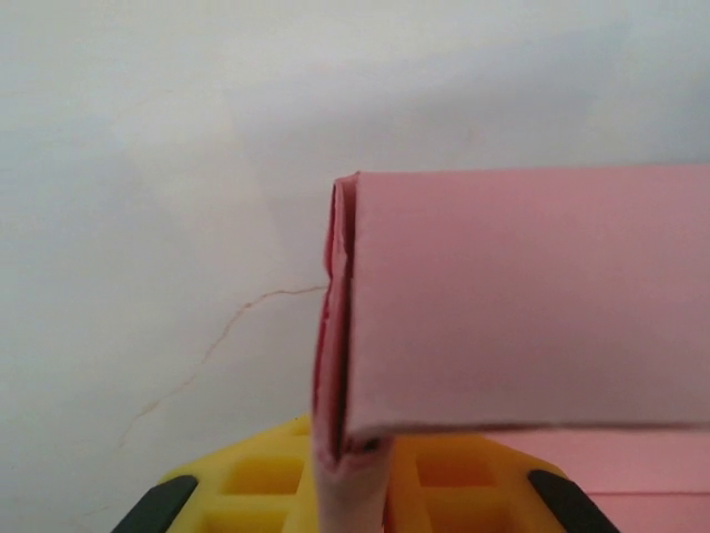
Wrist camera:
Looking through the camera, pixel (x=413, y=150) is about 20.2 centimeters away.
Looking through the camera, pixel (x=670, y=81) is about 21.2 centimeters away.
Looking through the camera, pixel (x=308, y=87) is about 23.0 centimeters away.
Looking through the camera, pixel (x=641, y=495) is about 12.9 centimeters away.
